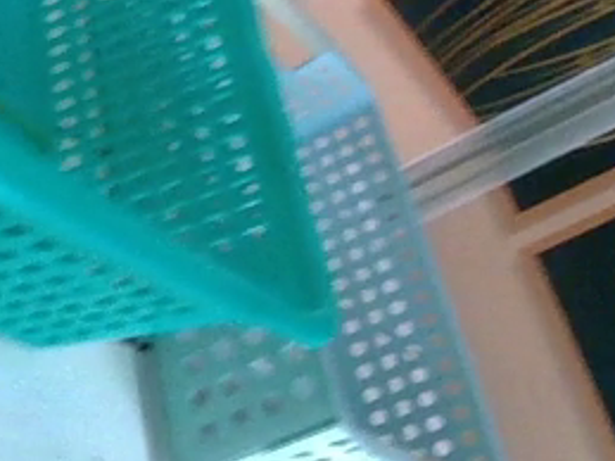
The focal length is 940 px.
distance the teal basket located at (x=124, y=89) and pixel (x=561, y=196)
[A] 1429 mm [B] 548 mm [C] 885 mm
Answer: B
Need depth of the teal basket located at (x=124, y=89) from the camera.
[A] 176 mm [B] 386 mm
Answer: B
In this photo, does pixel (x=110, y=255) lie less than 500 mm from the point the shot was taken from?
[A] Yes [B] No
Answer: A
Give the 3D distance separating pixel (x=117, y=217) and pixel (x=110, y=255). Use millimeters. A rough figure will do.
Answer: 9 mm.
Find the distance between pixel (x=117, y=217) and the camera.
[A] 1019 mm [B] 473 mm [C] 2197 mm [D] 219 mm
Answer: D
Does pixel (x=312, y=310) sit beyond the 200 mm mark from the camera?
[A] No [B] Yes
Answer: B
